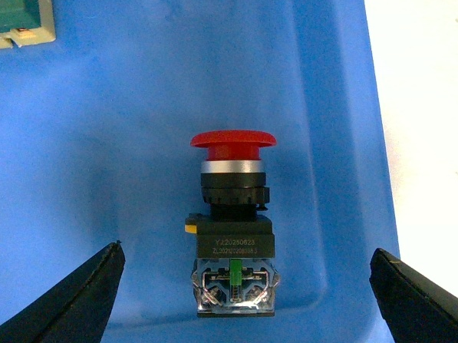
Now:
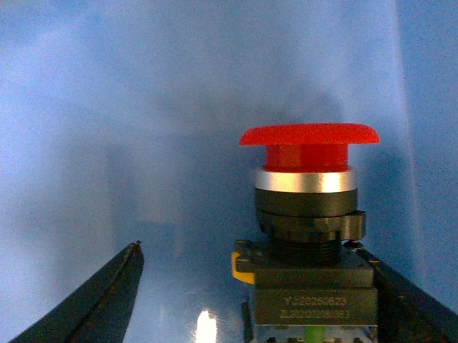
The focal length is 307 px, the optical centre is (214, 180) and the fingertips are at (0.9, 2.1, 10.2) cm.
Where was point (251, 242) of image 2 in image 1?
[201, 214]
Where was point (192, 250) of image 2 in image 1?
[159, 221]
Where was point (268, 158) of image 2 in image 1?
[209, 153]
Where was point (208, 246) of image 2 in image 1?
[170, 219]
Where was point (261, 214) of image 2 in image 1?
[204, 189]
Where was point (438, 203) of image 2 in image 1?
[327, 195]
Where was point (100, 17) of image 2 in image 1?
[99, 58]
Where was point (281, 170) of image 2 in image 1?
[217, 160]
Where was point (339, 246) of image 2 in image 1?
[254, 210]
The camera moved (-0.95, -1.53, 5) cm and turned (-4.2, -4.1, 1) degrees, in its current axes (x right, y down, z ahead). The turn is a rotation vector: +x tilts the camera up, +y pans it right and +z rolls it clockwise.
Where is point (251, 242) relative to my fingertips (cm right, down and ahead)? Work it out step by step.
Match in image 1: (201, 214)
Lens distortion: small
Without the rotation = (201, 214) rotated by (4.2, 4.1, -1) degrees = (223, 191)
Parallax in y = 191 − 242 = -51 px
Pixels from centre = 191 − 180 = 11 px
Depth = (focal length × move down − pixels from centre × move ahead) ÷ parallax = (307 × (-1.53) − 11 × 5) ÷ (-51) = (-469.71 − 55) ÷ (-51) = -524.71 ÷ (-51) = 10.3 cm
Right of the camera = (x − centre x) × depth ÷ focal length = (251 − 214) × 10.3 ÷ 307 = 1.2 cm
Down from the camera = (y − centre y) × depth ÷ focal length = (242 − 180) × 10.3 ÷ 307 = 2.1 cm
Offset = (right, down, depth) − fingertips = (1.2, 2.1, 10.3) − (0.9, 2.1, 10.2) = (0.3, 0.0, 0.1) cm
If I closed now, would that point be between the fingertips? yes
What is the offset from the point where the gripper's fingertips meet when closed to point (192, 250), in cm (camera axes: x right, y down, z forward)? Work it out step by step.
Match in image 1: (159, 221)
Lens distortion: small
Without the rotation = (159, 221) rotated by (4.2, 4.1, -1) degrees = (182, 199)
Parallax in y = 199 − 250 = -51 px
Pixels from centre = 199 − 180 = 19 px
Depth = (focal length × move down − pixels from centre × move ahead) ÷ parallax = (307 × (-1.53) − 19 × 5) ÷ (-51) = (-469.71 − 95) ÷ (-51) = -564.71 ÷ (-51) = 11.1 cm
Right of the camera = (x − centre x) × depth ÷ focal length = (192 − 214) × 11.1 ÷ 307 = -0.8 cm
Down from the camera = (y − centre y) × depth ÷ focal length = (250 − 180) × 11.1 ÷ 307 = 2.5 cm
Offset = (right, down, depth) − fingertips = (-0.8, 2.5, 11.1) − (0.9, 2.1, 10.2) = (-1.7, 0.4, 0.9) cm
If I closed now, would that point be between the fingertips? maybe
